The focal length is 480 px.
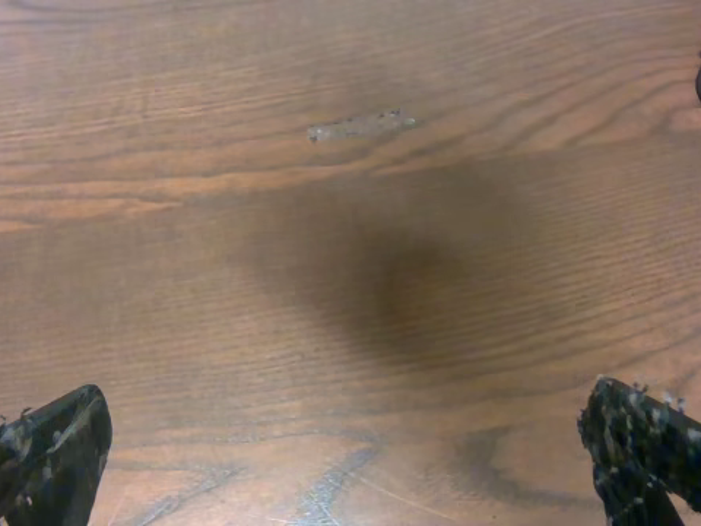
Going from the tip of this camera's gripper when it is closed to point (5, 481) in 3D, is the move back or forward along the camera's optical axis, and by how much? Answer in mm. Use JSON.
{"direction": "back", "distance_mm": 29}

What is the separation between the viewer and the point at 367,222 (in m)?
0.33

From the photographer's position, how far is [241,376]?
0.964 ft

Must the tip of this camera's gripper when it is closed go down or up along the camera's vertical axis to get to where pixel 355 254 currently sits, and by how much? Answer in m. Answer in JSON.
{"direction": "up", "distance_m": 0.040}

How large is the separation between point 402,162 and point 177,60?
21.0 centimetres

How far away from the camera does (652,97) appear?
1.204 ft

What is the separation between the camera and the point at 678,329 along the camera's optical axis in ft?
0.99

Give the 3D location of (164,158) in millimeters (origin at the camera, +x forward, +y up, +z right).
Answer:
(354, 79, -141)

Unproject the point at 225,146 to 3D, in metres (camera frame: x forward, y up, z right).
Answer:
(0.357, 0.088, -0.095)

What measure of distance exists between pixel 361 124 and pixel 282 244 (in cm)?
11.3

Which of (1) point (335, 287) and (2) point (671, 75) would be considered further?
(2) point (671, 75)

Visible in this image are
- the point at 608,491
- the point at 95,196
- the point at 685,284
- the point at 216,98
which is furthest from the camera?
the point at 216,98

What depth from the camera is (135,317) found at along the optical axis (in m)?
0.31

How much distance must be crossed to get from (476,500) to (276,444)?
0.12 metres

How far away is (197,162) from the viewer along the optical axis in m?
0.35

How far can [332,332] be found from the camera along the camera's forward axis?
303 millimetres

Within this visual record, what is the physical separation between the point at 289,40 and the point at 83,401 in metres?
0.38

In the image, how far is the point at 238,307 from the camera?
310 mm

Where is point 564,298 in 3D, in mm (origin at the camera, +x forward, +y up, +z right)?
(309, -23, 138)

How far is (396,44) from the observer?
391 millimetres

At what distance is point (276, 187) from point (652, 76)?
1.002 feet

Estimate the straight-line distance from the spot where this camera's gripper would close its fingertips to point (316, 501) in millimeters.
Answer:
201

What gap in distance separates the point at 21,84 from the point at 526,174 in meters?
0.41

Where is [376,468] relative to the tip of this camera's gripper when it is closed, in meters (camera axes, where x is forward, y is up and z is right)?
(0.179, -0.084, 0.017)

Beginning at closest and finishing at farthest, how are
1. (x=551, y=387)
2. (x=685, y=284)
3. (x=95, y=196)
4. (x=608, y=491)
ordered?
1. (x=608, y=491)
2. (x=551, y=387)
3. (x=685, y=284)
4. (x=95, y=196)

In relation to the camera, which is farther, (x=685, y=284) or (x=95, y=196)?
(x=95, y=196)

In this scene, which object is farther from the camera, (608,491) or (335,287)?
(335,287)
